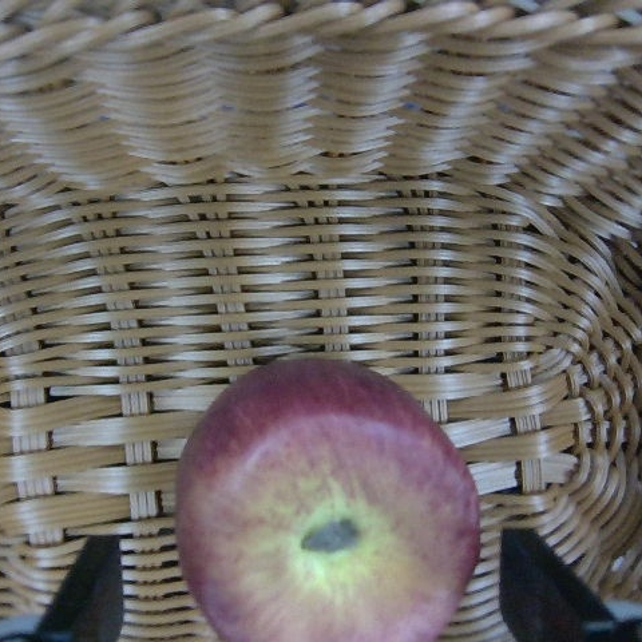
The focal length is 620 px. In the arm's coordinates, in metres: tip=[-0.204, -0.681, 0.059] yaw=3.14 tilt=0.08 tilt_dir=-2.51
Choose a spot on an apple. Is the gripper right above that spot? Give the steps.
Apple: at (328, 527)
Where the gripper would land: (306, 545)
Error right in the image ≈ 0.001 m
Error up in the image ≈ 0.017 m
Image right, in the arm's axes = (cos(yaw), sin(yaw)) = (cos(3.14), sin(3.14)) = (-1.000, 0.002)
Image up, in the arm's axes = (-sin(yaw), cos(yaw)) = (-0.002, -1.000)
Move = error right × image right + error up × image up = 0.001 × (-1.000, 0.002) + 0.017 × (-0.002, -1.000) = (-0.001, -0.017) m
New position = tip + move = (-0.204, -0.681) + (-0.001, -0.017) = (-0.205, -0.698) m
Distance to move = √((-0.001)² + (-0.017)²) = 0.017 m
Lined up (within 0.02 m)? 0.017 < 0.02, so yes
